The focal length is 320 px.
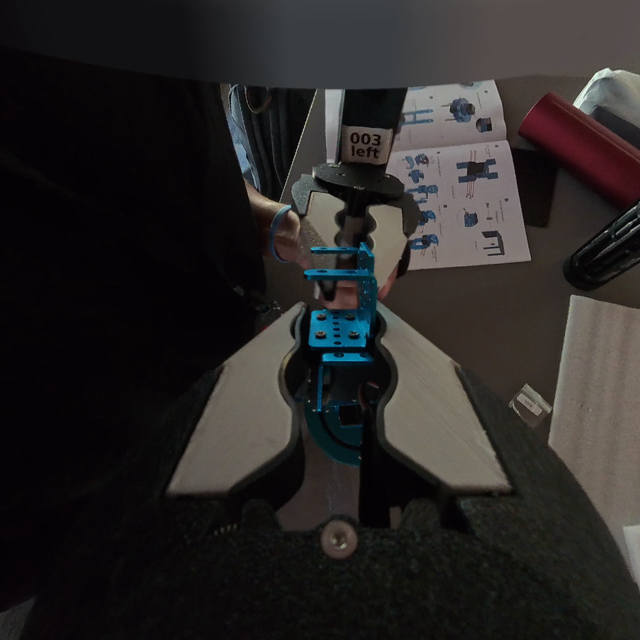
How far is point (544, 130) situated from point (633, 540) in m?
0.521

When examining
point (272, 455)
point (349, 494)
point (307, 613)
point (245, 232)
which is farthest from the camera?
point (349, 494)

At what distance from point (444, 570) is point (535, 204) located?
1.803ft

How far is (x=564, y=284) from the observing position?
0.413 m

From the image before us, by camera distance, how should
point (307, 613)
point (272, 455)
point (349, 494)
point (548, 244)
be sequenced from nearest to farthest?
1. point (307, 613)
2. point (272, 455)
3. point (349, 494)
4. point (548, 244)

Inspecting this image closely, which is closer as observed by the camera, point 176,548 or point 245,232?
point 176,548

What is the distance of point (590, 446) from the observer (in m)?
0.343

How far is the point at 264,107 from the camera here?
2.937 ft

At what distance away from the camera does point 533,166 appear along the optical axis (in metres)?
0.475

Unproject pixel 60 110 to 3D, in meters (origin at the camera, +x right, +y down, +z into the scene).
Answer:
(-0.116, -0.094, 0.157)

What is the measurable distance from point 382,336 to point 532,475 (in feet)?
0.189

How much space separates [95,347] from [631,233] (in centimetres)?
48.4

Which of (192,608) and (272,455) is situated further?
(272,455)

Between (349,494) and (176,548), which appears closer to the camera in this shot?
(176,548)

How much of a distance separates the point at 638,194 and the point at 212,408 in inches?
22.51

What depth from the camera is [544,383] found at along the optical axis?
1.241 feet

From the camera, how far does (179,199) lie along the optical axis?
0.243 metres

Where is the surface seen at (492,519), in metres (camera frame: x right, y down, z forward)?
(0.031, 0.036, 0.054)

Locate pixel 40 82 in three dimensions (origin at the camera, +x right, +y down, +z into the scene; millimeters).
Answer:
(-116, -99, 148)

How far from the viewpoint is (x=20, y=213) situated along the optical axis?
0.515 feet

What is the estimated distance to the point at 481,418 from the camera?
7.4 centimetres

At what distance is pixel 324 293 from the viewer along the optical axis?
0.545ft

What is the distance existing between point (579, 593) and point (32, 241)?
0.226m
